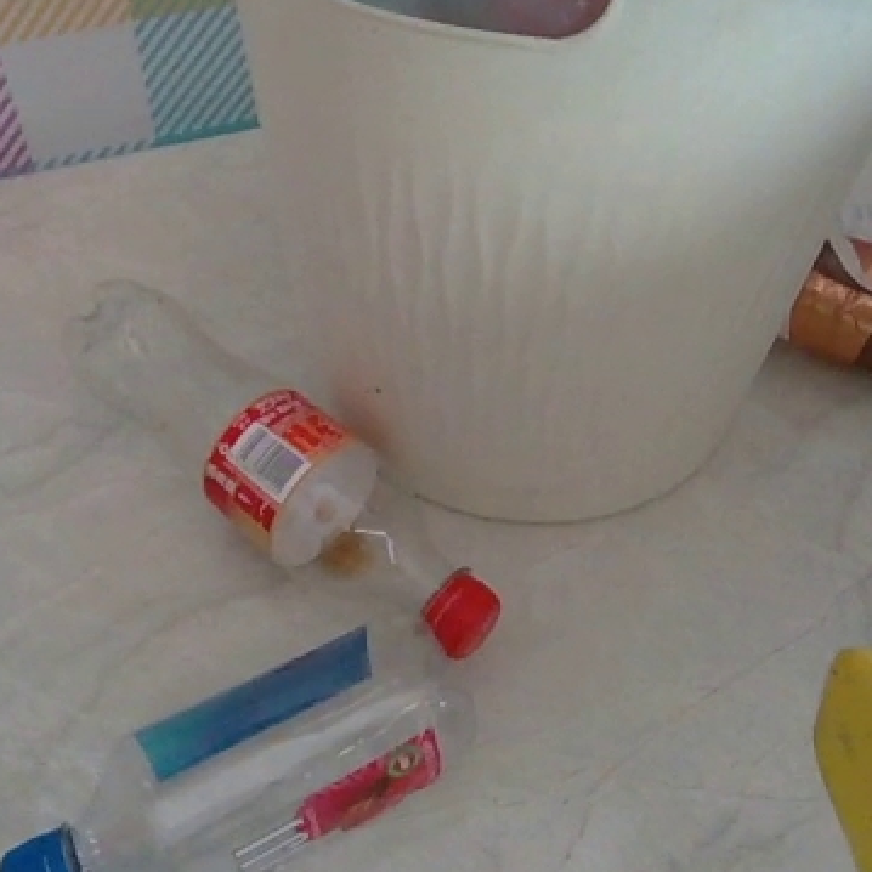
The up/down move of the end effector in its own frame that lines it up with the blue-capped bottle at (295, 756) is 8 inches down.
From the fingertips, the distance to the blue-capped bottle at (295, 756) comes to 10 inches.
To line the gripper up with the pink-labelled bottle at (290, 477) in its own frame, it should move 1 inch left and 6 inches down.
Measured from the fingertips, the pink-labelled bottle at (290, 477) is 11 inches away.
